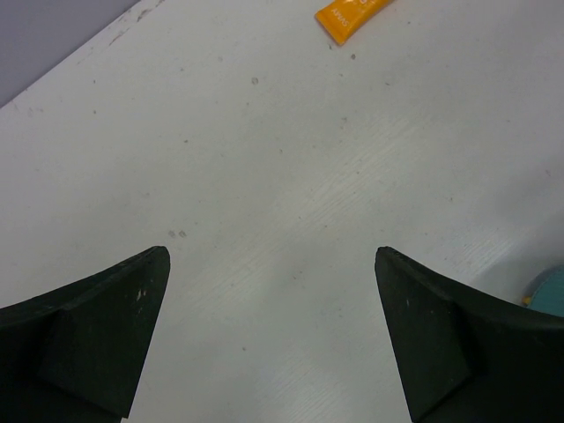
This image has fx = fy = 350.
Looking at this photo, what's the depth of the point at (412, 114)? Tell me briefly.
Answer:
About 35.6 cm from the camera.
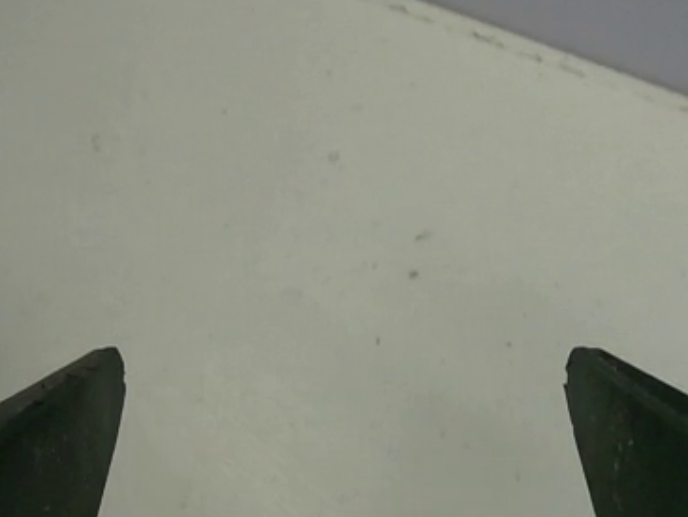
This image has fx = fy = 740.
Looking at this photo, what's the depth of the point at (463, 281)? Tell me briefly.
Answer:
About 43.3 cm from the camera.
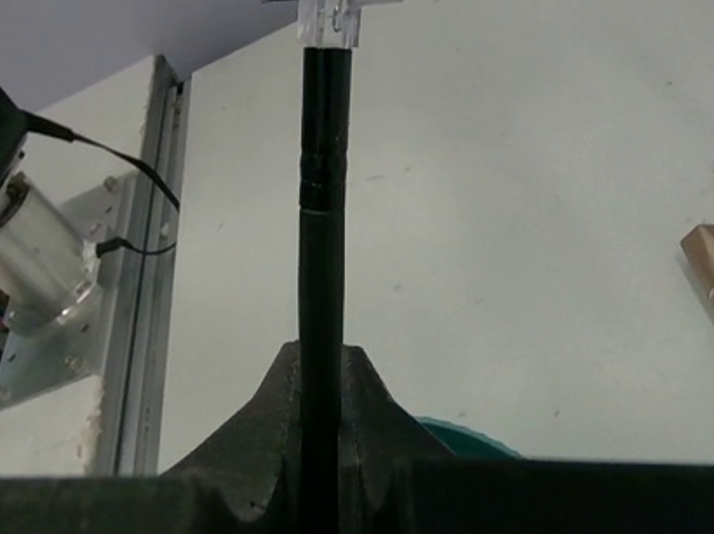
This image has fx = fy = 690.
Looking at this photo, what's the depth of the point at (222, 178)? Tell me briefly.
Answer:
About 50.6 cm from the camera.
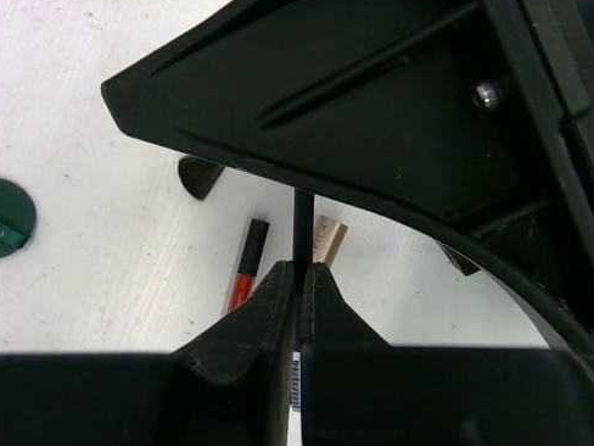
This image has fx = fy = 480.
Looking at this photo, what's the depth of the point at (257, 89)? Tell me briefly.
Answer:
About 10.1 cm from the camera.
